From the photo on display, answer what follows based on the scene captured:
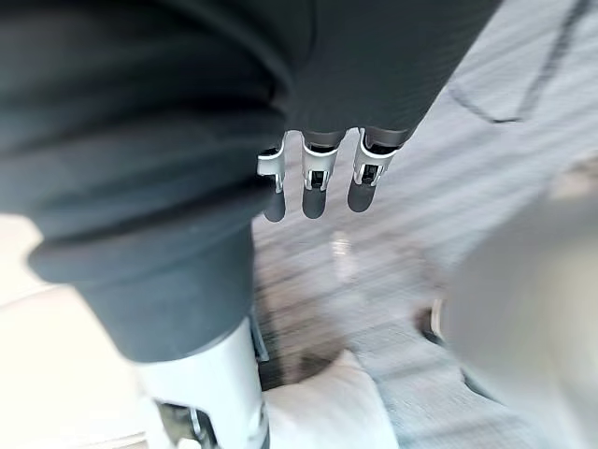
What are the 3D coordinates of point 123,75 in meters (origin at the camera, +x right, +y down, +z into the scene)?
(-0.025, -0.024, 0.041)

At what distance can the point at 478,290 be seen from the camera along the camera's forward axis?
0.166 m

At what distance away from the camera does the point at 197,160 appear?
5.2 centimetres

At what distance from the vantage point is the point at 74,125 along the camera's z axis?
0.042 m

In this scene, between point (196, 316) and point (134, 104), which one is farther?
point (196, 316)

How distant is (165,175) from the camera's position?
0.165 feet

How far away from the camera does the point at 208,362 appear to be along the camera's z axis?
0.251 feet

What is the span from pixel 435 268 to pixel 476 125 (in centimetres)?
30.9

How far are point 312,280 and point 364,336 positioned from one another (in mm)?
155

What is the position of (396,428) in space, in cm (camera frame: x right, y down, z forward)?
(17.9, 33.1, 48.4)

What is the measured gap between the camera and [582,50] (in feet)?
1.734

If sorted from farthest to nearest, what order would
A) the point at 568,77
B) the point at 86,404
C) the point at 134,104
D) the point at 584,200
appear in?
the point at 568,77
the point at 86,404
the point at 584,200
the point at 134,104

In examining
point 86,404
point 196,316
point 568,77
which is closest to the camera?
point 196,316

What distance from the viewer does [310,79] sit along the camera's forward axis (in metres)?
0.066

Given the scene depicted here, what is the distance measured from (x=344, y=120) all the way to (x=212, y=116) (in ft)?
0.159

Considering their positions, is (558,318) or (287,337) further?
(287,337)

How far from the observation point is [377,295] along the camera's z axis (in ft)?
1.829

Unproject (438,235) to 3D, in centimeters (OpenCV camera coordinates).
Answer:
(28.2, -0.1, 54.6)

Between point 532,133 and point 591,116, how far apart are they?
0.095m

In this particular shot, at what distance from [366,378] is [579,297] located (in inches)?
17.87

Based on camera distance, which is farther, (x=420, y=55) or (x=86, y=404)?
(x=86, y=404)

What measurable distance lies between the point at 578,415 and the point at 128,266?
0.583 feet

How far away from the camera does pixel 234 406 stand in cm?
9.0
